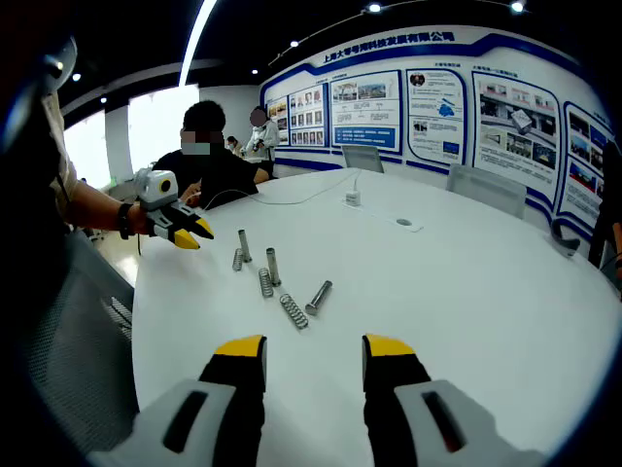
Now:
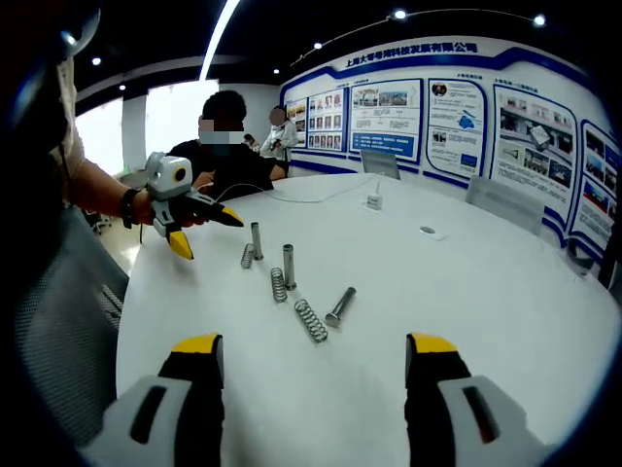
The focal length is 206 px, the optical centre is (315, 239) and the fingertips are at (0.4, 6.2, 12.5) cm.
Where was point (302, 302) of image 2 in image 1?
[286, 296]
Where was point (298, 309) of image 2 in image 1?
[283, 302]
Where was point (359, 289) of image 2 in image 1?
[335, 281]
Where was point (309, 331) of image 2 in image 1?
[293, 320]
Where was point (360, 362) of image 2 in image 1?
[336, 344]
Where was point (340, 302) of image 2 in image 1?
[318, 293]
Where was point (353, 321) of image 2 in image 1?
[330, 310]
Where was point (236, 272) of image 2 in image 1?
[229, 275]
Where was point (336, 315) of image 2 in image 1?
[315, 305]
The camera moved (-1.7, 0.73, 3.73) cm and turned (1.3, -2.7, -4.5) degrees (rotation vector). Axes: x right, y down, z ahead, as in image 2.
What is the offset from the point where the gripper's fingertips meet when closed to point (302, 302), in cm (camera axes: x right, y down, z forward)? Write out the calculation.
Match in image 1: (286, 296)
Lens distortion: too large to triangulate
Estimated depth ~ 21.8 cm
Right of the camera = (x - centre x) * depth / focal length = (302 - 315) * 21.8 / 206 = -1.4 cm
Down from the camera = (y - centre y) * depth / focal length = (302 - 239) * 21.8 / 206 = 6.7 cm
From the fingertips = (right, down, depth) - fingertips = (-1.4, 6.7, 21.8) - (0.4, 6.2, 12.5) = (-1.8, 0.5, 9.3) cm
Is that point where the fingertips would close? no
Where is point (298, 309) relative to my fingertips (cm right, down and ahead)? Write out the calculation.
Match in image 1: (283, 302)
Lens distortion: too large to triangulate
Estimated depth ~ 21.1 cm
Right of the camera ~ -1.7 cm
Down from the camera ~ 7.5 cm
From the fingertips = (right, down, depth) - fingertips = (-1.7, 7.5, 21.1) - (0.4, 6.2, 12.5) = (-2.1, 1.3, 8.6) cm
Is that point where the fingertips would close? no
